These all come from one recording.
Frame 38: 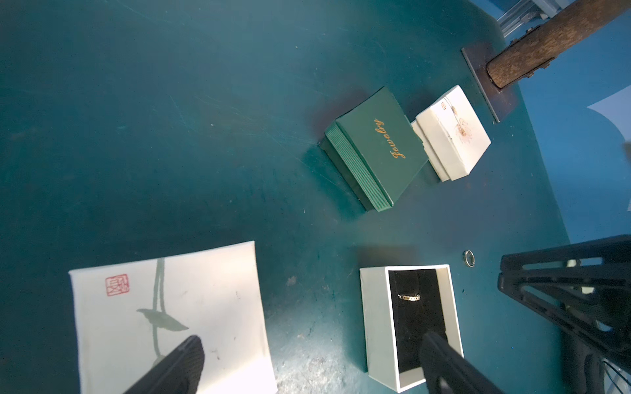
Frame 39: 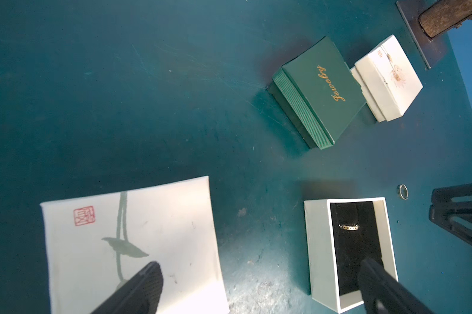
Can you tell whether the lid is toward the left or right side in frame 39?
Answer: left
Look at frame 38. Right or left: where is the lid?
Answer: left
